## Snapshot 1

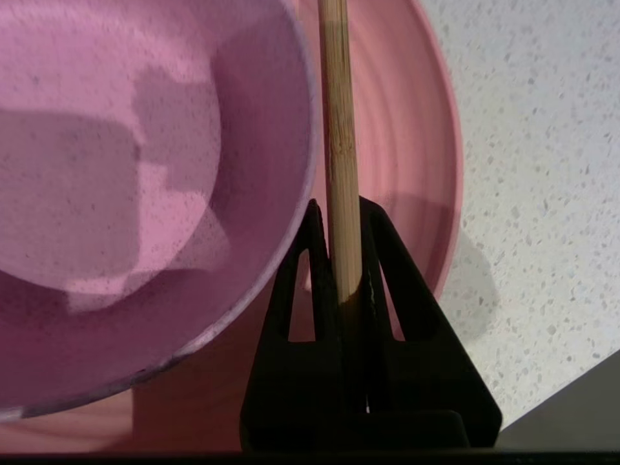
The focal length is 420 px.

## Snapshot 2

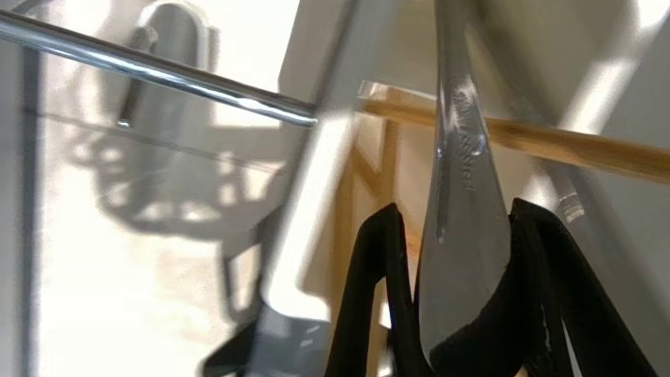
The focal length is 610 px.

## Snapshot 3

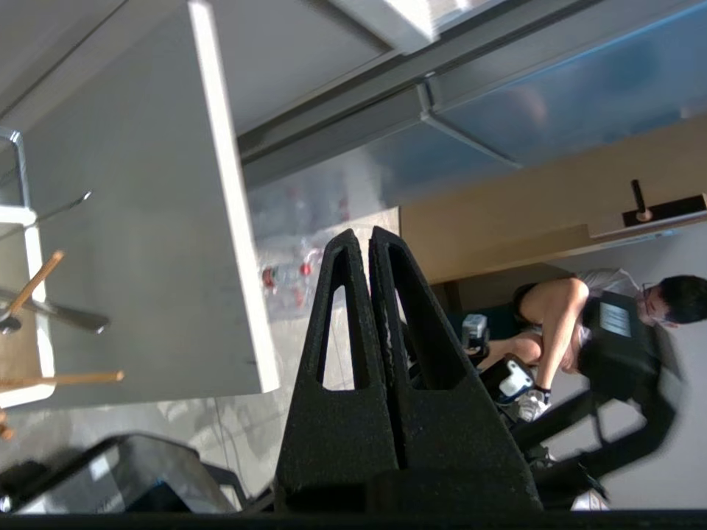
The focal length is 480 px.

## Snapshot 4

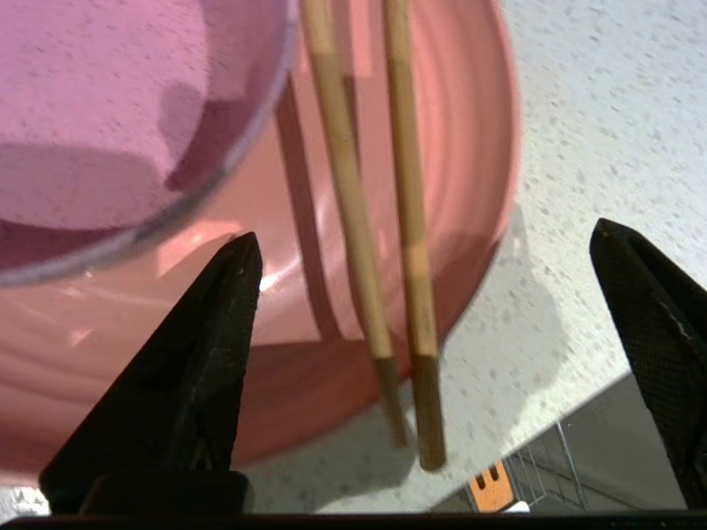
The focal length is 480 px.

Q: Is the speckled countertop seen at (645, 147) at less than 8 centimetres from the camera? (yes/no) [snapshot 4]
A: no
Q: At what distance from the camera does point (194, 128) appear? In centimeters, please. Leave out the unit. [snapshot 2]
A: 79.1
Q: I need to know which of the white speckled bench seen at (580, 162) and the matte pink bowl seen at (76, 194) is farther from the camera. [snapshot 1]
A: white speckled bench
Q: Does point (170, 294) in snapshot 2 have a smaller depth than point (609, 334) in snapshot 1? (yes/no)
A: no
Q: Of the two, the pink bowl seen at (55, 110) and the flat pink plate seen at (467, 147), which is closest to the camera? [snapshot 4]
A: pink bowl
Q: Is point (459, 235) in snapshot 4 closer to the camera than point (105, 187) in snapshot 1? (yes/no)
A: no
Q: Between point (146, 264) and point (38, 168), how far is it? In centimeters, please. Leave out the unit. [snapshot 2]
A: 18.6
